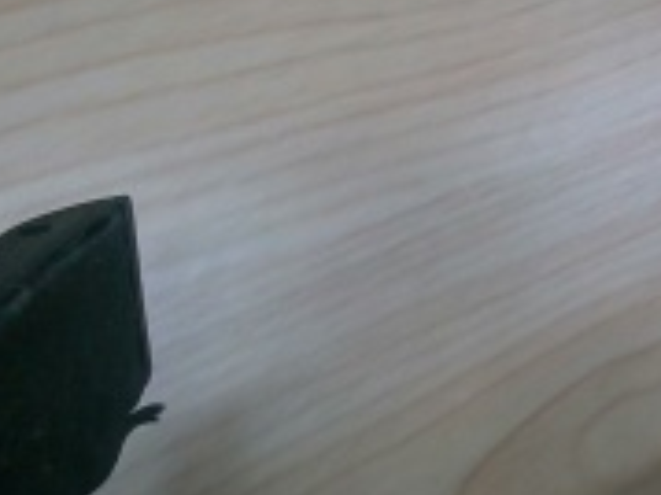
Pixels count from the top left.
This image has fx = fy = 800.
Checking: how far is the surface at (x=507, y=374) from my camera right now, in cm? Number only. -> 11.8
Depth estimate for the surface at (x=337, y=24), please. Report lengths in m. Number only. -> 0.147
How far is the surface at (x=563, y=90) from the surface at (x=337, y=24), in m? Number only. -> 0.043
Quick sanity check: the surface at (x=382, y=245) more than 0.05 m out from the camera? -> yes
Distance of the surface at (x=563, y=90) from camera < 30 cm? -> yes
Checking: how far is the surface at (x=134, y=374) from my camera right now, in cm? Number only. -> 9.0
